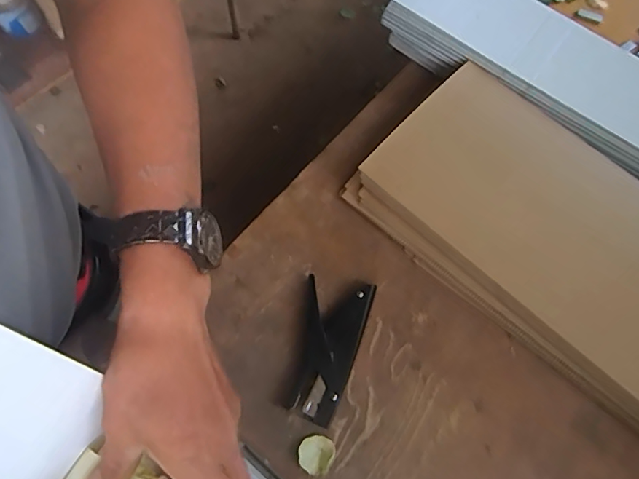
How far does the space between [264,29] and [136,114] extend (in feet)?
4.52

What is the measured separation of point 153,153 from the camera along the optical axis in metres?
0.29

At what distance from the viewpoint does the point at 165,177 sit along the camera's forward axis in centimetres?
29.4

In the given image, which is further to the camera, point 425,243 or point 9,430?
point 425,243

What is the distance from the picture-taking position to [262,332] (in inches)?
20.33

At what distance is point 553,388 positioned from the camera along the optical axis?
506 mm

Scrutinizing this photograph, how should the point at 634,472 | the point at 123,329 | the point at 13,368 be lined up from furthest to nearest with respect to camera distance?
the point at 634,472 → the point at 123,329 → the point at 13,368

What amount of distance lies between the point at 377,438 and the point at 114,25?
1.406 ft

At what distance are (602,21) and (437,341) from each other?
0.54 metres

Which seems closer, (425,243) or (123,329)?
(123,329)

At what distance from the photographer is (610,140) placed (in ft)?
1.82

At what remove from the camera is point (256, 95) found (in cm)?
148.1

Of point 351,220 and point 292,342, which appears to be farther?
point 351,220

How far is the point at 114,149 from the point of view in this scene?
30.6 cm

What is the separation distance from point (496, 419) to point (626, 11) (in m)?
0.61

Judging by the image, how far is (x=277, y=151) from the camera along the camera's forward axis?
1423 mm

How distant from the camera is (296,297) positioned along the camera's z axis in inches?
20.83

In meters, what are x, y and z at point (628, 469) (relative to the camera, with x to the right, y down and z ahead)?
(0.311, 0.232, 0.482)

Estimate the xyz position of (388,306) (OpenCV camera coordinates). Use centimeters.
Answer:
(7.7, 7.5, 53.3)

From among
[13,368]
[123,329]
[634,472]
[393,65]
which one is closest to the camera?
[13,368]

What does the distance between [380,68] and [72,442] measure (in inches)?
55.28

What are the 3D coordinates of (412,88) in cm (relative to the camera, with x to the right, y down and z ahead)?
(12.5, -20.4, 64.4)

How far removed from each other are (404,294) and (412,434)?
146 mm
